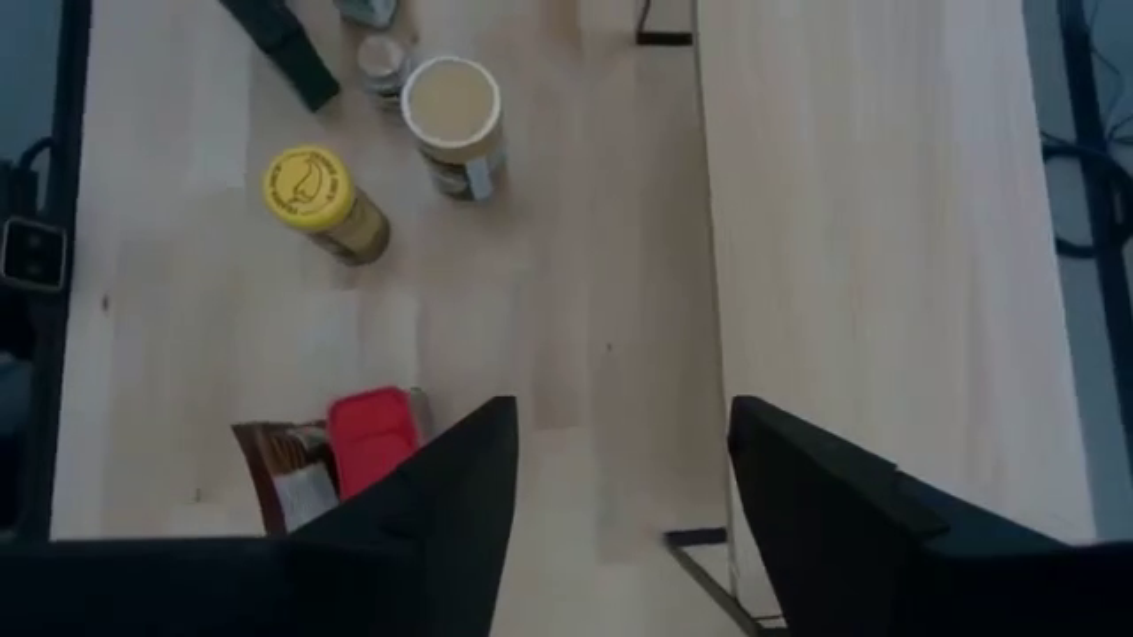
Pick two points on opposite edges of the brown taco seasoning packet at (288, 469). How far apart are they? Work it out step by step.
True size ≈ 4.9 cm
Endpoints: (253, 481), (332, 455)
Size in the image = sqrt((332 - 253)^2 + (481 - 455)^2) = 83 px
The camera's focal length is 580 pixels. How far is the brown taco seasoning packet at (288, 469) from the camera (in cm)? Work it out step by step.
Depth = focal length * true size / size in the image = 580 * 4.9 / 83 = 34.2 cm
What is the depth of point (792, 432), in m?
0.087
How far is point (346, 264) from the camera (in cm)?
43.1
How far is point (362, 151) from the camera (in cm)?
44.3
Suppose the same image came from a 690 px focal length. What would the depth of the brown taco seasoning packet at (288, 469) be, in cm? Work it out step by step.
Depth = focal length * true size / size in the image = 690 * 4.9 / 83 = 40.7 cm
